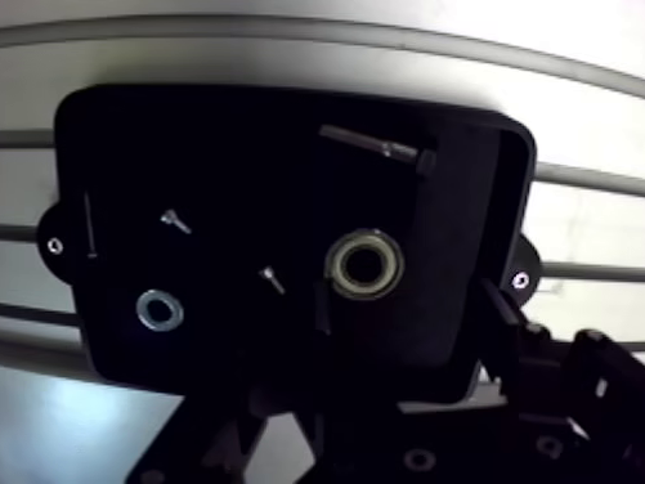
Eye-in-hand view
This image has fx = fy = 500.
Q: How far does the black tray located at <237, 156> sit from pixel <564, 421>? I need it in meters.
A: approximately 0.155 m
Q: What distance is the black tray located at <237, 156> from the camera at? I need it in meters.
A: approximately 0.196 m
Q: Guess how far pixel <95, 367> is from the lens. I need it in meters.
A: approximately 0.232 m
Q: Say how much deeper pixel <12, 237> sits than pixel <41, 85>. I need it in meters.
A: approximately 0.033 m
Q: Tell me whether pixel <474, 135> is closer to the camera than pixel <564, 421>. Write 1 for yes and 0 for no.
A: 0
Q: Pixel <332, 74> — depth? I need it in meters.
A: approximately 0.194 m
